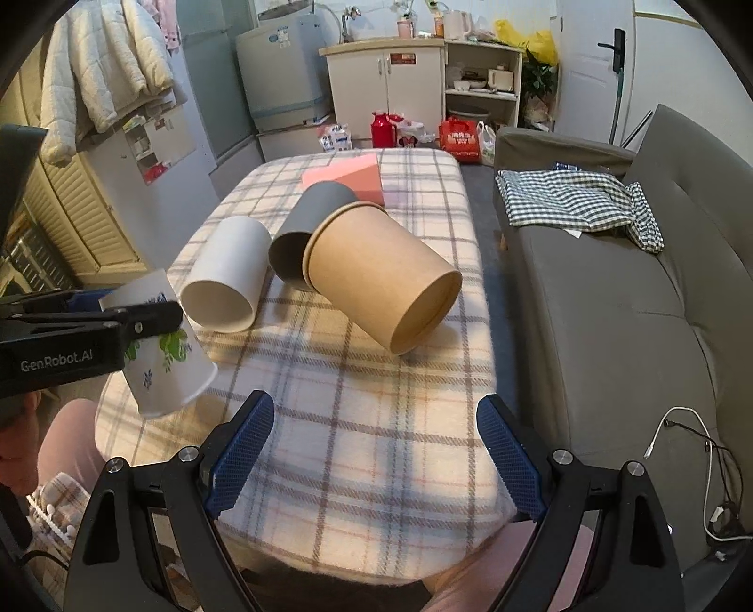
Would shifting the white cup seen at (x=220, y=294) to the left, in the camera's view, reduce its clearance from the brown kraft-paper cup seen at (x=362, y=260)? No.
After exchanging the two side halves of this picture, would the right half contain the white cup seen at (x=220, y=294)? Yes.
